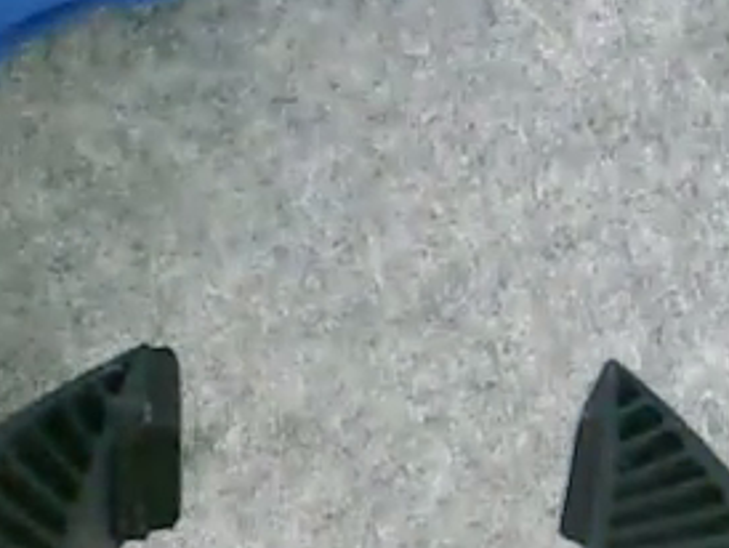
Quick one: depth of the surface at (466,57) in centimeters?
roughly 24.9 centimeters
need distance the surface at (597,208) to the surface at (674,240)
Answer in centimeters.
roughly 2.0 centimeters
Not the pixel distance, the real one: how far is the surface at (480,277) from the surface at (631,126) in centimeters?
roughly 4.6 centimeters
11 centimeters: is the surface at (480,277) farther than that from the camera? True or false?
true
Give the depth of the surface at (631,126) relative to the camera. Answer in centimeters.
roughly 26.2 centimeters
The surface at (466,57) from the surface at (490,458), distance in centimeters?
roughly 8.6 centimeters
